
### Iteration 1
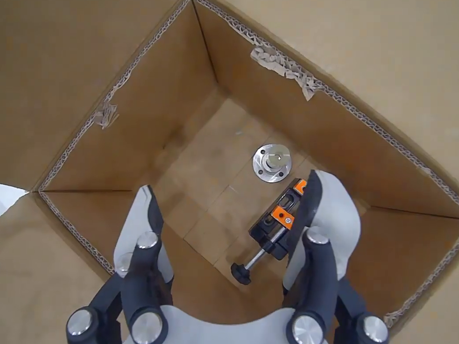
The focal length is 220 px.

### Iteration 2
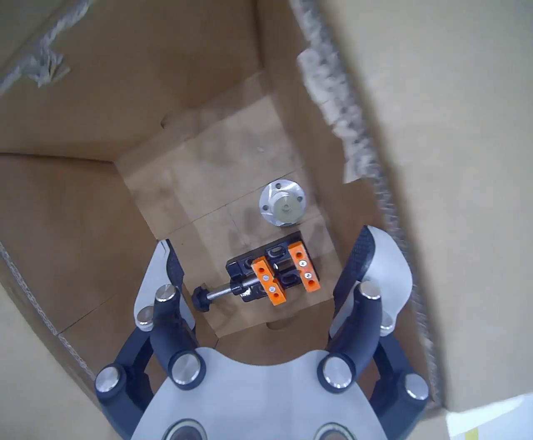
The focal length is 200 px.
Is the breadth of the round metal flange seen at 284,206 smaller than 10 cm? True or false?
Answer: True.
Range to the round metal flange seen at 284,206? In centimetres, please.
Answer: Approx. 24.2 cm.
